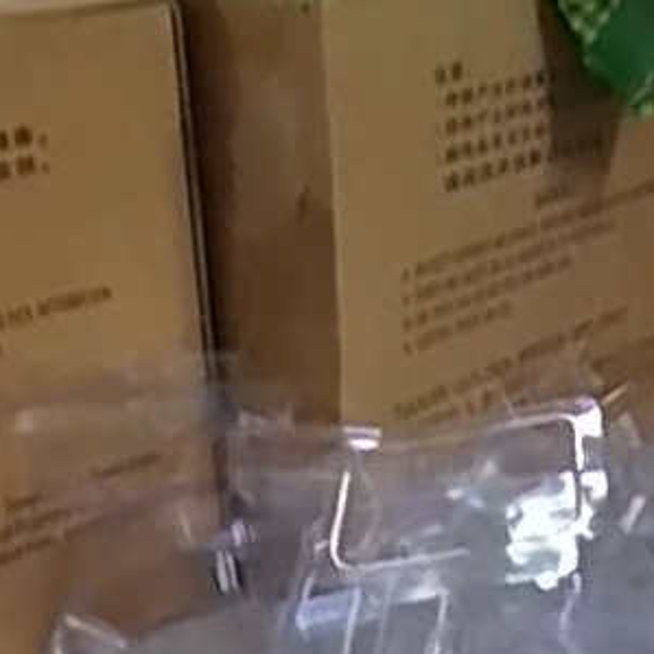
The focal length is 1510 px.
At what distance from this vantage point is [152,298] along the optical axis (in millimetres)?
626

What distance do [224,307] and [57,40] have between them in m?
0.14

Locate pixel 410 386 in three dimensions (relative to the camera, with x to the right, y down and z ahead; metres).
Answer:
(0.037, 0.026, 0.664)

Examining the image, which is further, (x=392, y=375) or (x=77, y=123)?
(x=392, y=375)

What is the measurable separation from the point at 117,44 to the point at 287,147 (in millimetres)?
77

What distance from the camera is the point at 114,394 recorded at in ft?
2.04

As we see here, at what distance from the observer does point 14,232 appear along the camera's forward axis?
0.59m

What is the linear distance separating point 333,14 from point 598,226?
21.8 centimetres

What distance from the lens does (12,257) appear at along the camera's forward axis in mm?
587

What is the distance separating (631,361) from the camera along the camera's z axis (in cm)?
77.6

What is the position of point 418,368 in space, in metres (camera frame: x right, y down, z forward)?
(0.040, 0.018, 0.664)

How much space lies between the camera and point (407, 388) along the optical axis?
26.14 inches

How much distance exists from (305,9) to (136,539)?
0.748ft

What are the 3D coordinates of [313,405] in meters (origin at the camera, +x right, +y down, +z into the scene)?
(-0.005, 0.031, 0.602)

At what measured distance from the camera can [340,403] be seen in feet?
2.05

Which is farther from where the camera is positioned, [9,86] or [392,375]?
[392,375]

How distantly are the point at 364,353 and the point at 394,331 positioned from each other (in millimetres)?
19

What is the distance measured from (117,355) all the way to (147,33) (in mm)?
129

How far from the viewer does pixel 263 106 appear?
1.998 ft

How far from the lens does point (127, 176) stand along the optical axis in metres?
0.61

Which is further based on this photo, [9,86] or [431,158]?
[431,158]
